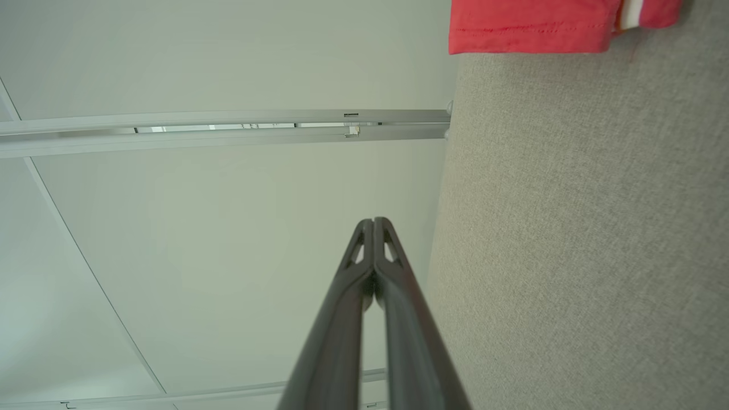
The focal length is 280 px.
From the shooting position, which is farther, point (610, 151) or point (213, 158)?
point (213, 158)

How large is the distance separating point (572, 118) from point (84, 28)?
686mm

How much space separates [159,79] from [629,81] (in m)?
0.633

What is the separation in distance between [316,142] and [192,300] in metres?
0.516

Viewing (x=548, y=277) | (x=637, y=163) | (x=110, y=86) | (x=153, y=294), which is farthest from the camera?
(x=153, y=294)

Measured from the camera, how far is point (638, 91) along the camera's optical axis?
0.453ft

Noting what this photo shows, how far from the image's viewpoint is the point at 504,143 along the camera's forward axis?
0.848 ft

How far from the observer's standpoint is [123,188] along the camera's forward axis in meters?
0.561

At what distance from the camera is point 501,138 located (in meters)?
0.261

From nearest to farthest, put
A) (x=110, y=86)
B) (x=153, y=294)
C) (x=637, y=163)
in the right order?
(x=637, y=163)
(x=110, y=86)
(x=153, y=294)

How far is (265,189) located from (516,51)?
53.3 centimetres

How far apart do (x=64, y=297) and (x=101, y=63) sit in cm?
58.3

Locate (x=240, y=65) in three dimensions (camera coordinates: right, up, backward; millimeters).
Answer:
(-221, 249, -498)

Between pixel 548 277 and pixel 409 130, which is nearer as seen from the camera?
pixel 548 277

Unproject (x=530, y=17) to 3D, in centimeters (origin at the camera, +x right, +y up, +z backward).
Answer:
(9.3, 10.4, -15.2)

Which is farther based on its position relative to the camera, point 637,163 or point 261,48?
point 261,48

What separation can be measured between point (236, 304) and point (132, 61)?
1.873ft

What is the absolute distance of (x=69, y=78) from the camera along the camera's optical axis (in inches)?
18.09

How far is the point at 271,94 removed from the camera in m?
0.527

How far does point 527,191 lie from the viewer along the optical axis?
0.234m

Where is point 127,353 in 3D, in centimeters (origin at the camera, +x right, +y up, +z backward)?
(-65.6, -41.5, -74.6)

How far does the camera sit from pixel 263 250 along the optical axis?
0.659m

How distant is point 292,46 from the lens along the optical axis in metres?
0.497
